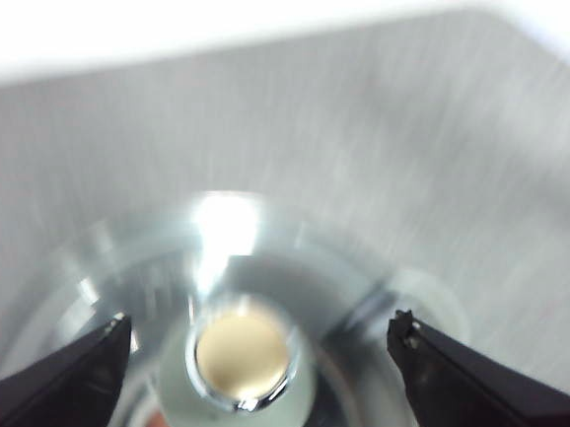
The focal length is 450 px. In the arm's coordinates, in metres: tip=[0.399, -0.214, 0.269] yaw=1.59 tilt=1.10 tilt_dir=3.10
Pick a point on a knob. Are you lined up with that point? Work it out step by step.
Knob: pixel (244, 355)
Spot straight below the gripper: (243, 403)
Error right in the picture ≈ -0.001 m
Error up in the picture ≈ 0.018 m
Picture right, in the arm's axes = (cos(yaw), sin(yaw)) = (cos(1.59), sin(1.59)) = (-0.019, 1.000)
Picture up, in the arm's axes = (-sin(yaw), cos(yaw)) = (-1.000, -0.019)
Move = error right × picture right + error up × picture up = -0.001 × (-0.019, 1.000) + 0.018 × (-1.000, -0.019) = (-0.018, -0.001) m
Target = tip + move = (0.399, -0.214) + (-0.018, -0.001) = (0.381, -0.215) m
Length of the move = √((-0.018)² + (-0.001)²) = 0.018 m
Lined up (within 0.02 m)? 0.018 < 0.02, so yes
